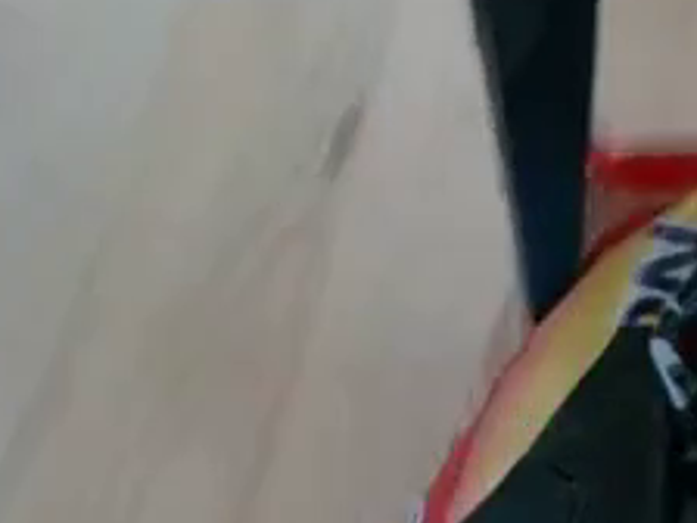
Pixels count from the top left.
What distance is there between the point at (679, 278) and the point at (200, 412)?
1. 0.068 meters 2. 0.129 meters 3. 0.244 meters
2.
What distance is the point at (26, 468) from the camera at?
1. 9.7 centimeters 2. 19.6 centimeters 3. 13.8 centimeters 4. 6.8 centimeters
2.
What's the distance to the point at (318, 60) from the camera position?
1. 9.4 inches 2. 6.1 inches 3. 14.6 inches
1.
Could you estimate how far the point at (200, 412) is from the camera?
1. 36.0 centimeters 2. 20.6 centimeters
2.
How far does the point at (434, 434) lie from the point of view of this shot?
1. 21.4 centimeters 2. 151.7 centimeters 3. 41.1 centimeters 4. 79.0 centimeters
1.
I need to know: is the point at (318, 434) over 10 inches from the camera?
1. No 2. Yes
1.
